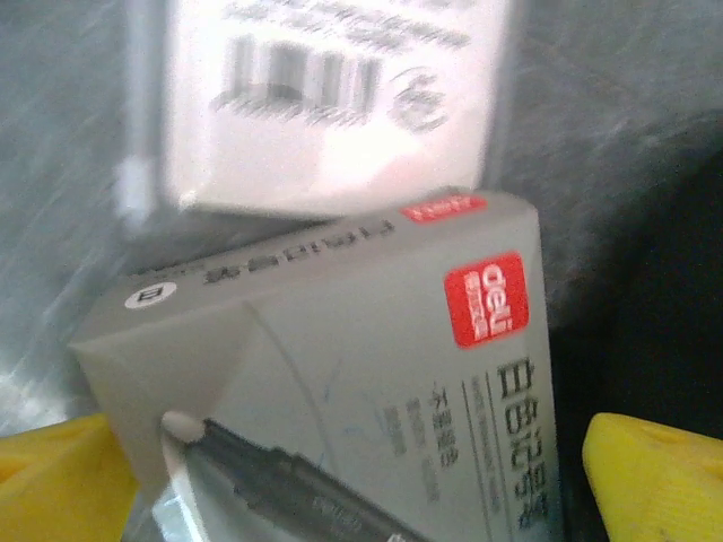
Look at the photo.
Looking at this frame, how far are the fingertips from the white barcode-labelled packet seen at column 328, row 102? 73 millimeters
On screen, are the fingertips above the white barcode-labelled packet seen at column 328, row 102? no
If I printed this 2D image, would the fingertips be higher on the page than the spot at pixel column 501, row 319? no
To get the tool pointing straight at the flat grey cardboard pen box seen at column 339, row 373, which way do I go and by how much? 5 millimeters left / 23 millimeters up
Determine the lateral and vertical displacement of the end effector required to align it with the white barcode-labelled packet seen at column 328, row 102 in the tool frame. 9 millimeters left / 63 millimeters up
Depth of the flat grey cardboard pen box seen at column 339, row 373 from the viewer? 76 millimeters
